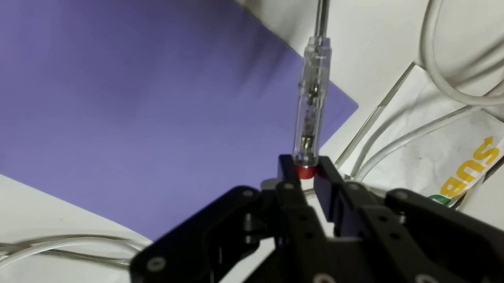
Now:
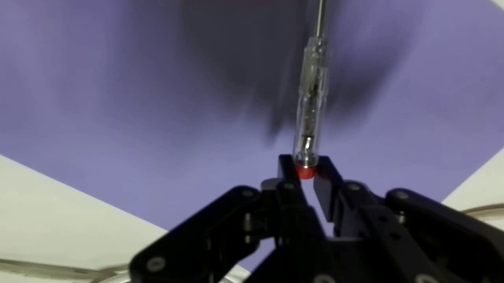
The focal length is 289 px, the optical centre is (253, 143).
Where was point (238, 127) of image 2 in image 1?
[136, 128]
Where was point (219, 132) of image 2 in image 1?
[121, 130]
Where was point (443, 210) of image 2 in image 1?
on the gripper
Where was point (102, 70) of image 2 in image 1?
[20, 78]
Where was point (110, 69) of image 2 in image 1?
[27, 78]
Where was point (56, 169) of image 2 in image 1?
out of view
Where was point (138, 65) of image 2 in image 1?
[52, 76]
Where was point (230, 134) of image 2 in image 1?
[129, 132]
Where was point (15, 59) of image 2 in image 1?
out of view
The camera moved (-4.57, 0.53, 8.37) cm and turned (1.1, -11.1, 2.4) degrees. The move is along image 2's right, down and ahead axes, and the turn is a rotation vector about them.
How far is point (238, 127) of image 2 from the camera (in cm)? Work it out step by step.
Same point in image 1: (136, 128)
Lens distortion: small
Without the rotation = (136, 128) rotated by (-1.1, 11.1, -2.4) degrees = (197, 138)
Disparity in x = 197 - 238 = -41 px
Pixels from centre = 197 - 253 = -56 px
Depth = (focal length · move right - pixels from centre · move ahead) / disparity = (289 · (-4.57) - (-56) · 8.37) / (-41) = (-1320.73 - (-468.72)) / (-41) = -852.01 / (-41) = 20.8 cm
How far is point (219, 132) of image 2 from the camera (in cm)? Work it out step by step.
Same point in image 1: (121, 130)
Lens distortion: small
Without the rotation = (121, 130) rotated by (-1.1, 11.1, -2.4) degrees = (184, 140)
Disparity in x = 184 - 219 = -35 px
Pixels from centre = 184 - 253 = -69 px
Depth = (focal length · move right - pixels from centre · move ahead) / disparity = (289 · (-4.57) - (-69) · 8.37) / (-35) = (-1320.73 - (-577.53)) / (-35) = -743.2 / (-35) = 21.2 cm
